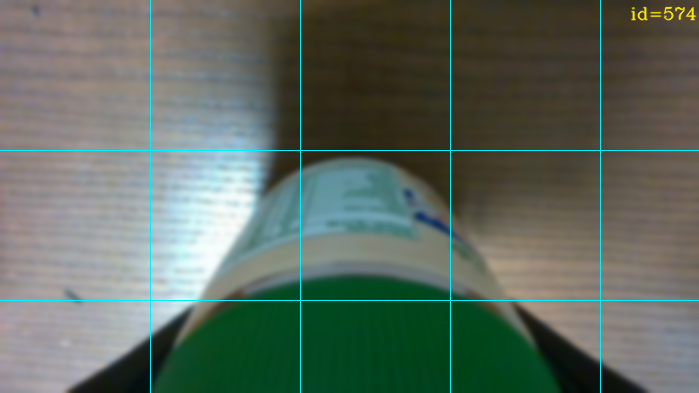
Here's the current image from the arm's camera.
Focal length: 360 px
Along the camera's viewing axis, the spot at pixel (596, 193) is 10.9 centimetres out.
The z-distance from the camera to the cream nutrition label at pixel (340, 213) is 7.0 centimetres.
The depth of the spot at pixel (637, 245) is 11.5 centimetres.
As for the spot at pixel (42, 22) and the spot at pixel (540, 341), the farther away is the spot at pixel (42, 22).
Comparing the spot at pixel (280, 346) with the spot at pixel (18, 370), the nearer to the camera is the spot at pixel (280, 346).
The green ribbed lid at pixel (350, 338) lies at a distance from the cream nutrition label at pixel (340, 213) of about 2.9 centimetres.
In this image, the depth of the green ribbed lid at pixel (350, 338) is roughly 4.6 centimetres.
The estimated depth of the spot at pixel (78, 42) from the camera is 9.5 centimetres.
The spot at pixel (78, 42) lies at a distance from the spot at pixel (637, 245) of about 17.9 centimetres.
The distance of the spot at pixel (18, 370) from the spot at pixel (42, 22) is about 13.2 centimetres.
